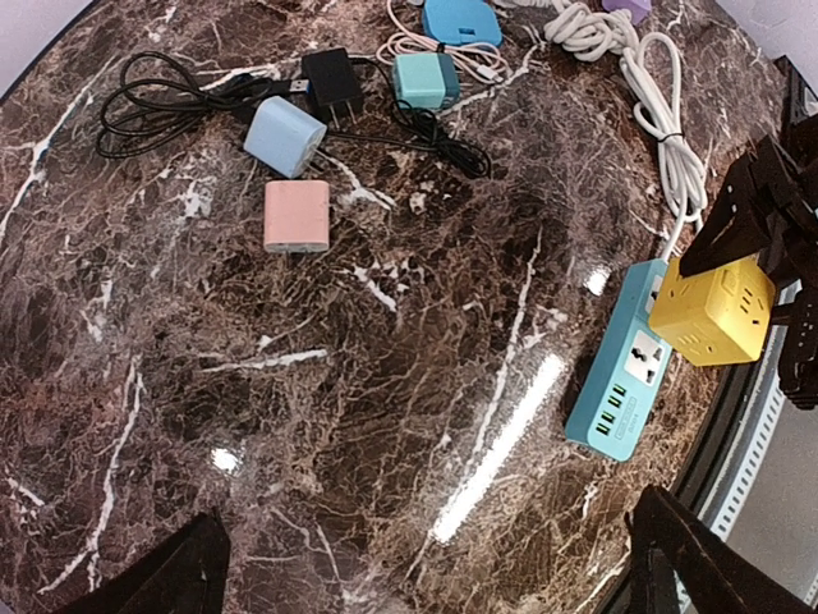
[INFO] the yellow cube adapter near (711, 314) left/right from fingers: right: 7 inches
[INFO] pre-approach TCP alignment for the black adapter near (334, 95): left: 2 inches; up: 4 inches
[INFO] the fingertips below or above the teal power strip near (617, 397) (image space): below
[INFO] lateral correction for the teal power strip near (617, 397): right
